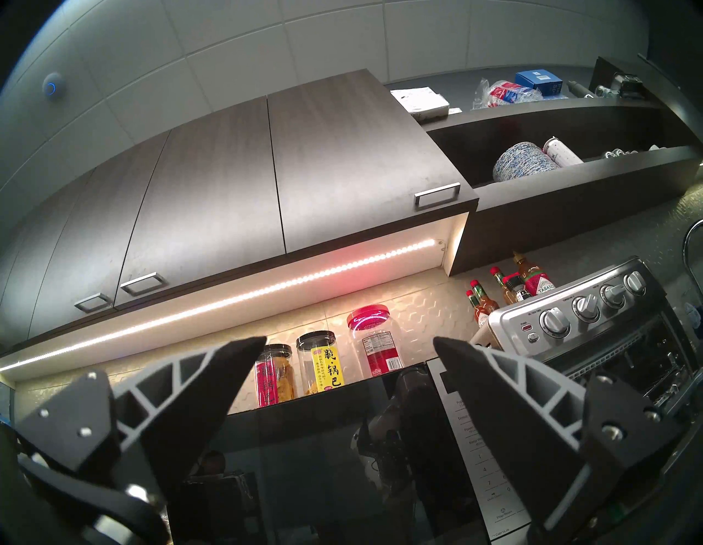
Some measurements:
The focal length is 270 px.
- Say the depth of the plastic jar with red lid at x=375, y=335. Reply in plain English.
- I'd estimate 652 millimetres.
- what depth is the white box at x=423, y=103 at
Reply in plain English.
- The camera is 872 millimetres from the white box at x=423, y=103.
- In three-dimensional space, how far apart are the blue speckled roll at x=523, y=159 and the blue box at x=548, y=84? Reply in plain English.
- That's roughly 681 millimetres.
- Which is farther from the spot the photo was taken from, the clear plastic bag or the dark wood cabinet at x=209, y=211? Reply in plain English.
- The clear plastic bag is deeper.
